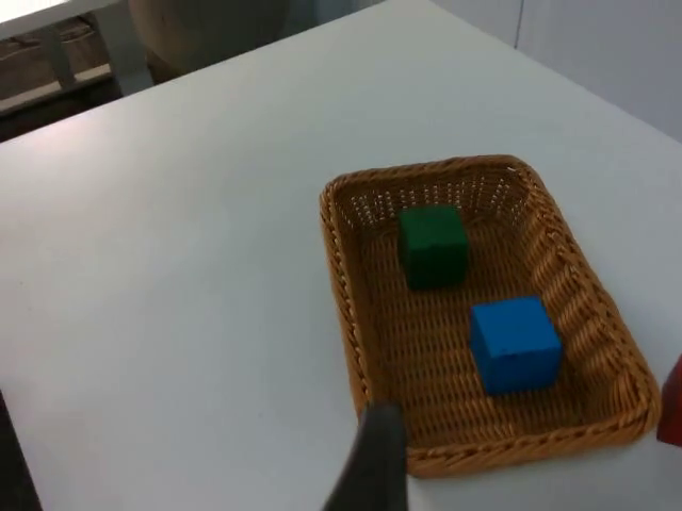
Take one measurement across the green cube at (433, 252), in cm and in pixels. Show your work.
Real size ≈ 7.0 cm
Opposite edges: (433, 205), (433, 287)
Size in pixels = 287 - 205 = 82 px
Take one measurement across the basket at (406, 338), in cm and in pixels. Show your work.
Real size ≈ 19.4 cm
Opposite edges: (343, 335), (601, 288)
Size in pixels = √((601 - 343)² + (335 - 288)²) = 262 px
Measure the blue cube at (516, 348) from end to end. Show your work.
Real size ≈ 6.7 cm
Opposite edges: (508, 300), (523, 390)
Size in pixels = √((523 - 508)² + (390 - 300)²) = 91 px
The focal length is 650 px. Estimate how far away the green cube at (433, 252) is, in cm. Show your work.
Distance from the camera = focal length × real size / size in pixels = 650 × 7.0 / 82 = 55.5 cm
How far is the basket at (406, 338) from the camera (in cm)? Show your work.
Distance from the camera = focal length × real size / size in pixels = 650 × 19.4 / 262 = 48.1 cm
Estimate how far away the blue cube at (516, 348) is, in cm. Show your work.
Distance from the camera = focal length × real size / size in pixels = 650 × 6.7 / 91 = 47.9 cm
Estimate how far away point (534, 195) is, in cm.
56.0
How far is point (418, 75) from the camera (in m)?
0.806
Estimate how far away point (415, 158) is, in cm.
69.8
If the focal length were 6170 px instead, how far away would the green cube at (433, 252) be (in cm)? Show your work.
Distance from the camera = focal length × real size / size in pixels = 6170 × 7.0 / 82 = 526.7 cm
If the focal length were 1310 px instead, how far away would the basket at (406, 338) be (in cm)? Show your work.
Distance from the camera = focal length × real size / size in pixels = 1310 × 19.4 / 262 = 97.0 cm
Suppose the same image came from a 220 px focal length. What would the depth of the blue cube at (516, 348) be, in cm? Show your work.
Distance from the camera = focal length × real size / size in pixels = 220 × 6.7 / 91 = 16.2 cm
